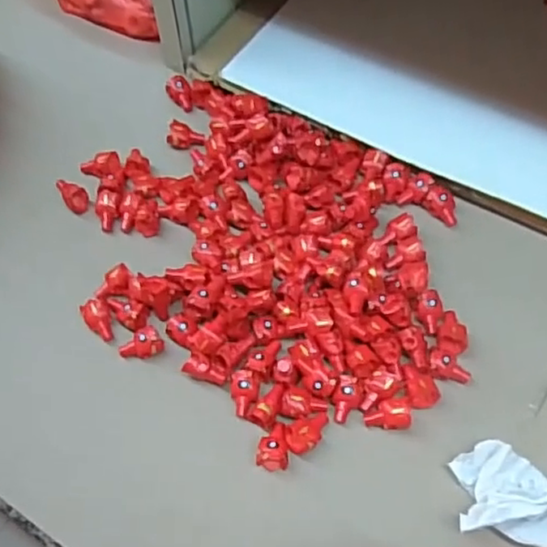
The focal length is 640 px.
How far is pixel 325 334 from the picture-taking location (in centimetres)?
36.3

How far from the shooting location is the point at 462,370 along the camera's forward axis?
1.174 feet

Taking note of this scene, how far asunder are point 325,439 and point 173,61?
315mm

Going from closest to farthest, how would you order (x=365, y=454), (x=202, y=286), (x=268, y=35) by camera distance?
(x=365, y=454)
(x=202, y=286)
(x=268, y=35)

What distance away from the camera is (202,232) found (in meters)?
0.409

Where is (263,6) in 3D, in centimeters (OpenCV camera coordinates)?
(-0.9, -21.1, 54.5)

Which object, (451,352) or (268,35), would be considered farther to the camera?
(268,35)

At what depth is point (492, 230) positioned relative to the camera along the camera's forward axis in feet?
1.363

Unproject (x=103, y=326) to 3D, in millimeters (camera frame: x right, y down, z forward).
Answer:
(-102, 32, 380)

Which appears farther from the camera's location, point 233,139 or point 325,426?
point 233,139

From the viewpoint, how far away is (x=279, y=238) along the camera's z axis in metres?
0.405

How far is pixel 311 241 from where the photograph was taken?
404mm

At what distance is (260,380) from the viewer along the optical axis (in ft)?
1.161

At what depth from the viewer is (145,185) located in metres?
0.436

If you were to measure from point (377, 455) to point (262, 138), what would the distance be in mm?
222

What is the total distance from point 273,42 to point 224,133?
9.0cm

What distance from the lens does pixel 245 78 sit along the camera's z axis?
0.479 metres

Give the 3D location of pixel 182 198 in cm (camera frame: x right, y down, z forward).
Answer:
(-6.0, -4.7, 42.7)

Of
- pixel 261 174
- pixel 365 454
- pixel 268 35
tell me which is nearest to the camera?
pixel 365 454

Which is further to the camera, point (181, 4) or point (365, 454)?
point (181, 4)

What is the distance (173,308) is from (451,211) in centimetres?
18.5

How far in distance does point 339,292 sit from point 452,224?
0.096m

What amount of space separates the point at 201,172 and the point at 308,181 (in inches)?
2.89
